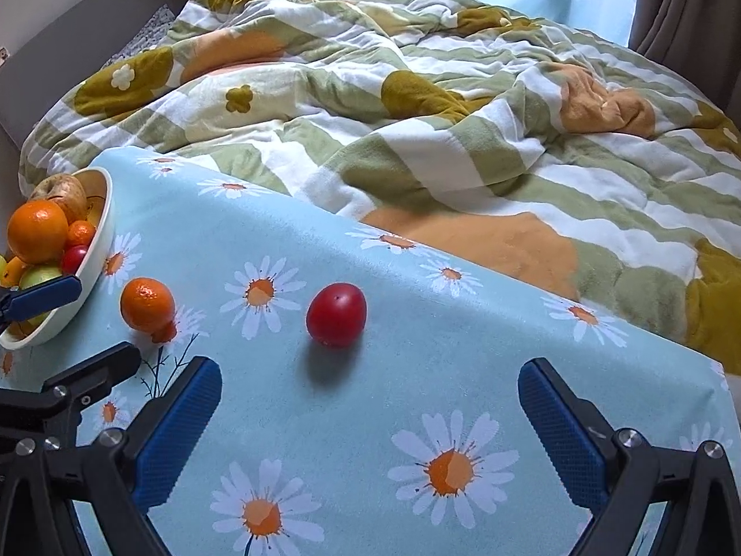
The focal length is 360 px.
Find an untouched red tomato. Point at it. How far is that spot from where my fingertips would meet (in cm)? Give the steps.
Where the fingertips would meet: pixel (370, 360), depth ≈ 12.9 cm
Untouched red tomato: pixel (335, 319), depth ≈ 17.2 cm
Ahead = object depth - fingertip depth = 17.2 - 12.9 = 4.3 cm
Right of the fingertips ≈ -1.7 cm
Down from the fingertips ≈ -0.8 cm
Straight-line distance = sqrt(ahead^2 + right^2 + down^2) = sqrt(4.3^2 + (-1.7)^2 + (-0.8)^2) = 4.7 cm
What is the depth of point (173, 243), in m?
0.245
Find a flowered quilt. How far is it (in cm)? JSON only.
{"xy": [525, 147], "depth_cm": 45.8}
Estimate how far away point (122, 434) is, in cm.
6.4
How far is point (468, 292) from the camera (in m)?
0.195
